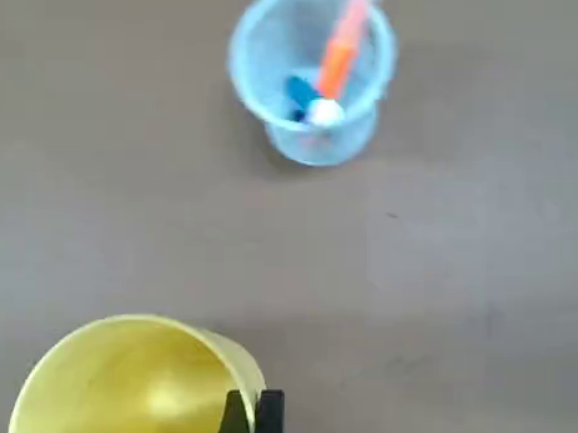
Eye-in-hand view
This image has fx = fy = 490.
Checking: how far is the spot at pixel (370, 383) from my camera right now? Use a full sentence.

The range from the camera to the spot at pixel (370, 383) is 341 mm.

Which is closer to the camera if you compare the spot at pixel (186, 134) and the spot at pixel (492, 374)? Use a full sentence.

Of the spot at pixel (186, 134) and the spot at pixel (492, 374), nearest the camera position is the spot at pixel (492, 374).

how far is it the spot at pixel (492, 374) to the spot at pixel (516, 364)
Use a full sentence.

Taking depth into account, the spot at pixel (492, 374) and the spot at pixel (516, 364) are 17 mm apart.

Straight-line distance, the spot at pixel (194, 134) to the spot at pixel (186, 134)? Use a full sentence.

The spot at pixel (186, 134) lies at a distance from the spot at pixel (194, 134) of about 6 mm.

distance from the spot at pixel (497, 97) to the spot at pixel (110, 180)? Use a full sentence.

The Euclidean distance from the spot at pixel (497, 97) to the spot at pixel (110, 180) measures 302 mm.

